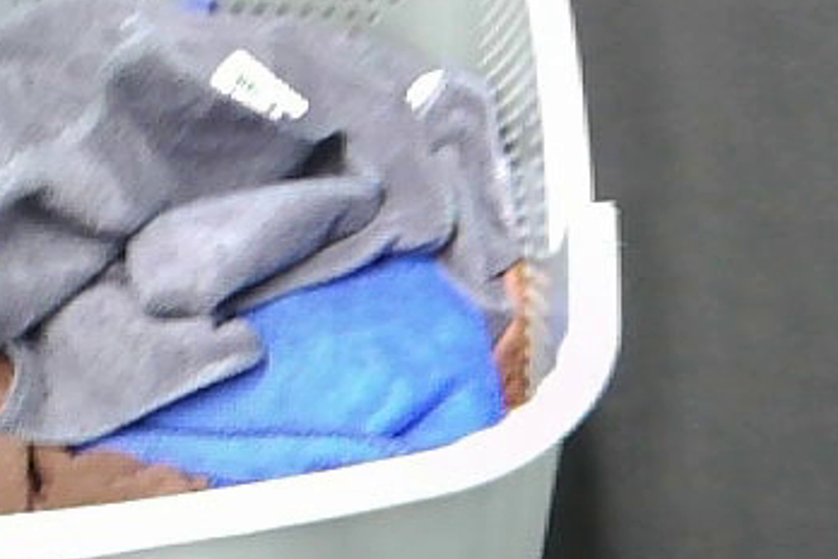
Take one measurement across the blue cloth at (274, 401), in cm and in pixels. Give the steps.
True size ~ 12.4 cm
Opposite edges: (129, 454), (485, 326)
Apparent size = sqrt((485 - 129)**2 + (454 - 326)**2) = 378 px
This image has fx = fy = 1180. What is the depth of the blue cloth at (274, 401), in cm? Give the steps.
Distance = focal length * true size / apparent size = 1180 * 12.4 / 378 = 38.7 cm
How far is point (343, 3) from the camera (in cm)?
53.6
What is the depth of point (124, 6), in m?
0.47
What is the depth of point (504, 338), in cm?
42.8
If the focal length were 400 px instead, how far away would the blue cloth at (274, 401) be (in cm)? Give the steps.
Distance = focal length * true size / apparent size = 400 * 12.4 / 378 = 13.1 cm
